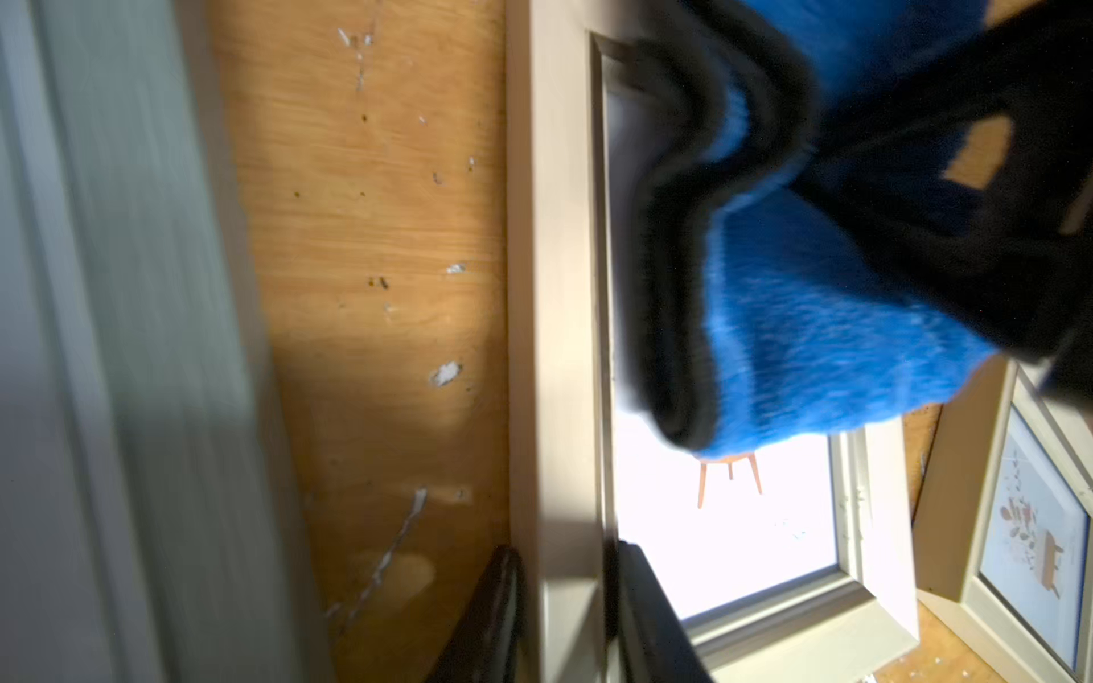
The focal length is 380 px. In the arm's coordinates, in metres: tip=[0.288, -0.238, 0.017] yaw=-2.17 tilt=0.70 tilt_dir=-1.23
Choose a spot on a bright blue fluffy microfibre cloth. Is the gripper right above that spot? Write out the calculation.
Bright blue fluffy microfibre cloth: pixel (829, 330)
Going straight down, the gripper lands at: (554, 558)
Error right in the image: about 0.056 m
Error up in the image: about 0.053 m
Image right, in the arm's axes = (cos(yaw), sin(yaw)) = (cos(-2.17), sin(-2.17)) = (-0.564, -0.826)
Image up, in the arm's axes = (-sin(yaw), cos(yaw)) = (0.826, -0.564)
Move = error right * image right + error up * image up = 0.056 * (-0.564, -0.826) + 0.053 * (0.826, -0.564) = (0.012, -0.076) m
Goal = tip + move = (0.288, -0.238) + (0.012, -0.076) = (0.300, -0.314) m
Distance to move = sqrt(0.012^2 + (-0.076)^2) = 0.077 m
Lined up (within 0.02 m)? 0.077 >= 0.02, so no
